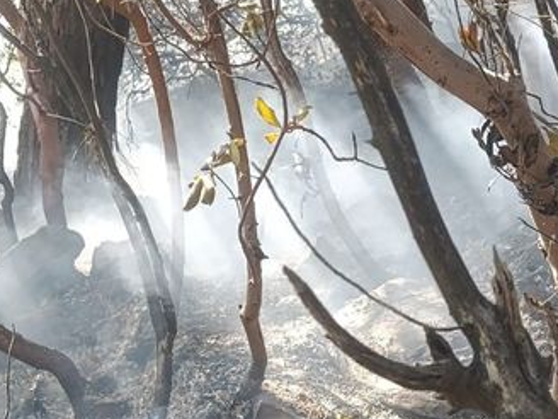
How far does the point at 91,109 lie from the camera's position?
468 centimetres

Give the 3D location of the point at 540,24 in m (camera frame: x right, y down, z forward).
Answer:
(0.76, -0.53, 2.45)

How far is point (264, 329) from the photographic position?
212 inches

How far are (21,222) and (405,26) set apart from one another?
5641mm

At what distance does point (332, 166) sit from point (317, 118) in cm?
74

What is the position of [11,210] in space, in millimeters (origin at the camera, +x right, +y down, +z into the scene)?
(-2146, 16, 6646)

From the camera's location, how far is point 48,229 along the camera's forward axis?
20.8 ft

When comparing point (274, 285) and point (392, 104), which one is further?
point (274, 285)

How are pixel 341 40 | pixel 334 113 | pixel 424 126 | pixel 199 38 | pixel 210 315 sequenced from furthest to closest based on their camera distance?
1. pixel 334 113
2. pixel 424 126
3. pixel 210 315
4. pixel 199 38
5. pixel 341 40

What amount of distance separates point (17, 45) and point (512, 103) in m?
2.73

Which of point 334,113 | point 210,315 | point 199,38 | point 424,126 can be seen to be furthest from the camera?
point 334,113

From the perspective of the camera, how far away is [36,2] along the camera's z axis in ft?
14.6

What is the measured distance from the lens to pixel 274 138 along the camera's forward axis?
2.80 meters

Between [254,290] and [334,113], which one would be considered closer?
[254,290]

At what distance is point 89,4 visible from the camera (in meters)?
4.75

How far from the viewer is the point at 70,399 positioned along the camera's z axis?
467cm

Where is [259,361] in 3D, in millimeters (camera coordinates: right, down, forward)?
(-103, 806, 4297)

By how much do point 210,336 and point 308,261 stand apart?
5.67ft

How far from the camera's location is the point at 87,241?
7641 millimetres

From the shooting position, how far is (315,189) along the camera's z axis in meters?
6.68

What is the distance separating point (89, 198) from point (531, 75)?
411 cm

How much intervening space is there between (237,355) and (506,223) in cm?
254

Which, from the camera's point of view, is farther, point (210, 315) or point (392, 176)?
point (210, 315)
